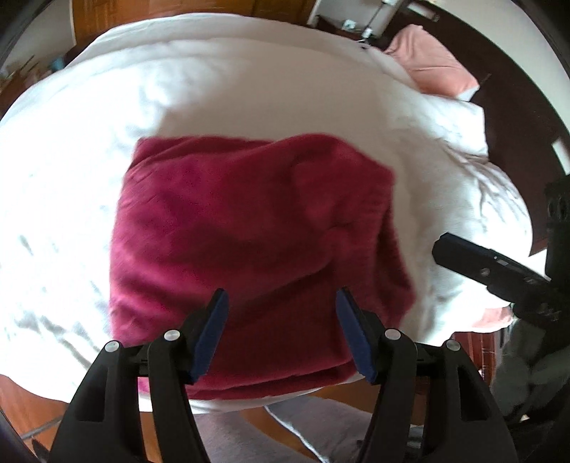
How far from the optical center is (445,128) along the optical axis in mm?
556

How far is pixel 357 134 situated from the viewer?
36.6 cm

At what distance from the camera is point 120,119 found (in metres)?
0.25

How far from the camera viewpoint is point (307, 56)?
41.1cm

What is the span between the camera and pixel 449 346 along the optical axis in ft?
0.20

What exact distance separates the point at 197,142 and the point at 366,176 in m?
0.16

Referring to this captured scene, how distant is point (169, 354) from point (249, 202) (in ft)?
0.41

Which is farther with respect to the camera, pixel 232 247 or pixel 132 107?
pixel 132 107

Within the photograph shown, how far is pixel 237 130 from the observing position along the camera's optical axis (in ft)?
0.98

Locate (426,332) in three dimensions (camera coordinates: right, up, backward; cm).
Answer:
(24.9, -16.7, -30.0)

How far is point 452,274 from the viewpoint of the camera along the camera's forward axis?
34.0 centimetres

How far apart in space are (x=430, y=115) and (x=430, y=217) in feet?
1.53

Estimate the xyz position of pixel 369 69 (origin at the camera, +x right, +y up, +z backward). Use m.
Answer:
(0.255, 0.499, -0.480)

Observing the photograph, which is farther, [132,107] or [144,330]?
[132,107]

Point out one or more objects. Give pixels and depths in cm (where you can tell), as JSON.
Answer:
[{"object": "dark headboard", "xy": [516, 124]}, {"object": "pink pillow", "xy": [434, 71]}, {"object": "magenta fleece pants", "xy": [257, 232], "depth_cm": 16.7}, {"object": "white bed", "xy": [249, 89], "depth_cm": 32.4}]

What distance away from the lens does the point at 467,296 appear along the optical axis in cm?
35.1

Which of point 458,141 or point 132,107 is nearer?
point 132,107

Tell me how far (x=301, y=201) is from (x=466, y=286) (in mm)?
442
